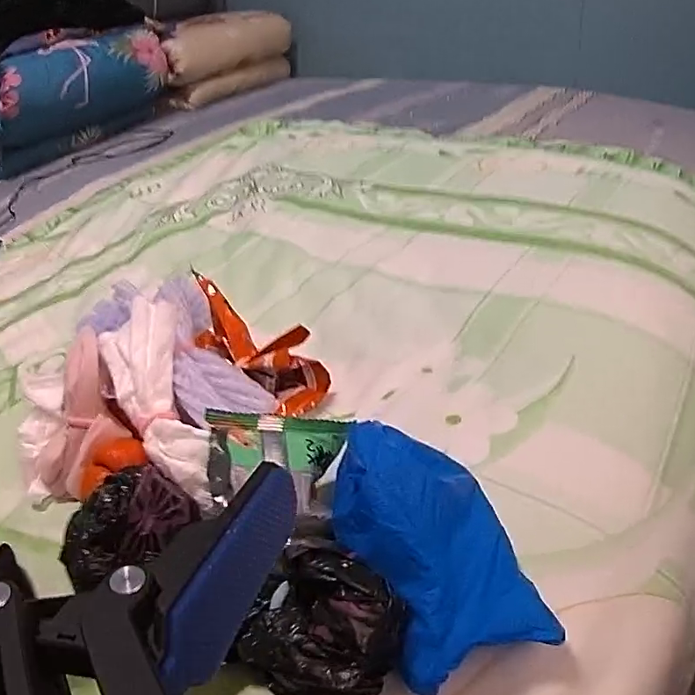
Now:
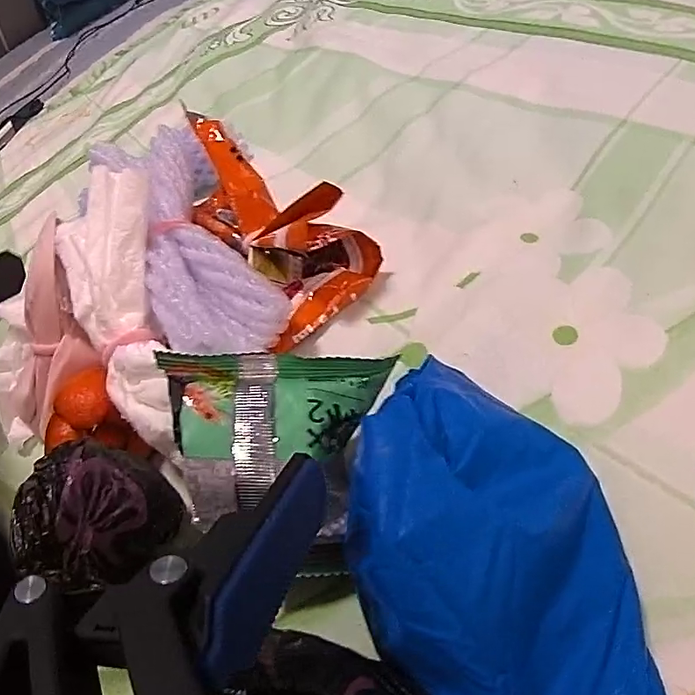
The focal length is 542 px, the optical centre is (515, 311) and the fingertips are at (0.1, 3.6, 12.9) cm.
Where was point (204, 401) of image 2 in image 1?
[242, 436]
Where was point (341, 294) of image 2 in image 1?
[304, 402]
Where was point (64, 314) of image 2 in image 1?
[102, 398]
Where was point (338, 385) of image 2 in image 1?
[321, 435]
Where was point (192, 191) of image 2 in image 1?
[192, 327]
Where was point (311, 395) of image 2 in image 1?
[306, 439]
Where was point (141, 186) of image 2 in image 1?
[171, 314]
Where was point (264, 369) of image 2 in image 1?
[275, 425]
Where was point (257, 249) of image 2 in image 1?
[245, 370]
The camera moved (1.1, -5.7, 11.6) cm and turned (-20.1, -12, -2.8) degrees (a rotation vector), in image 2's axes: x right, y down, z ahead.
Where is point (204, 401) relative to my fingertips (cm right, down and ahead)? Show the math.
In image 1: (242, 436)
Lens distortion: large, but it has little effect on this depth
Corrected for the turn = (242, 436) rotated by (20.1, 12, 2.8) degrees = (375, 231)
Shift in x = 375 − 204 = 171 px
Pixels from centre = 375 − 515 = -140 px
Depth = (focal length × move right − pixels from centre × move ahead) / shift = (542 × 1.1 − (-140) × 11.6) / 171 = (596.2 − (-1624)) / 171 = 2220.2 / 171 = 13.0 cm
Right of the camera ≈ -8.6 cm
Down from the camera ≈ 2.5 cm
Offset = (right, down, depth) − fingertips = (-8.6, 2.5, 13.0) − (0.1, 3.6, 12.9) = (-8.7, -1.1, 0.1) cm
Between the fingers? no
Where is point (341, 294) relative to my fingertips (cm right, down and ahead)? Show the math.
In image 1: (304, 402)
Lens distortion: too large to triangulate
Depth by eye ≈ 21.7 cm
Right of the camera ≈ -7.2 cm
Down from the camera ≈ -0.7 cm
Offset = (right, down, depth) − fingertips = (-7.2, -0.7, 21.7) − (0.1, 3.6, 12.9) = (-7.3, -4.3, 8.8) cm
Between the fingers? no
